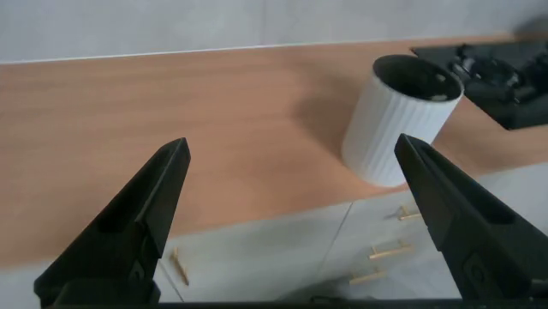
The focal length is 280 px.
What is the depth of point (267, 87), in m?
0.728
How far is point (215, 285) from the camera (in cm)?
75.1
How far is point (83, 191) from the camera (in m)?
0.474
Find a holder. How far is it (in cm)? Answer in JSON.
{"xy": [390, 120], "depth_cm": 42.8}
